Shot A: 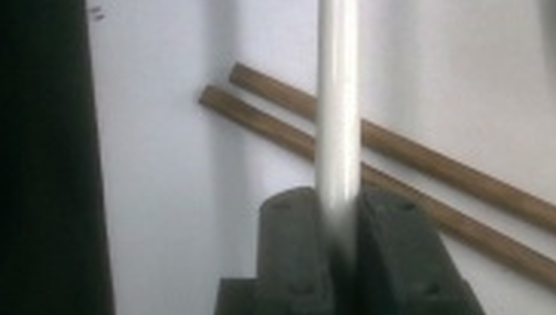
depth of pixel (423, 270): 76 mm
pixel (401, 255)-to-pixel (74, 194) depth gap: 66 mm
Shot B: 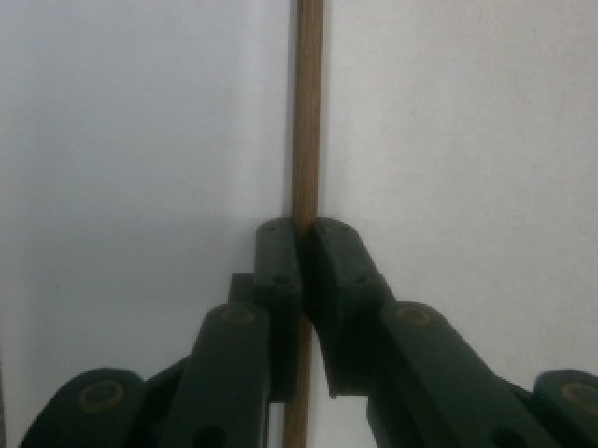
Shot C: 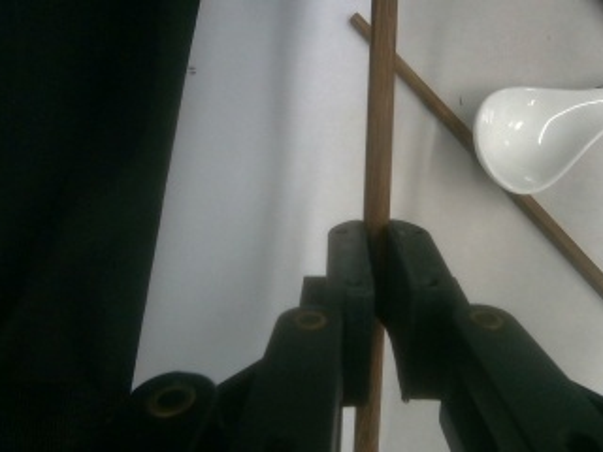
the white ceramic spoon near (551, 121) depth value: 157 mm
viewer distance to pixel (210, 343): 162 mm
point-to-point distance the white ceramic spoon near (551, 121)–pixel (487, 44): 42 mm
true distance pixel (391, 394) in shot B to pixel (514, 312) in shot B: 74 mm
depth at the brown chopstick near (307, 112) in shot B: 101 mm
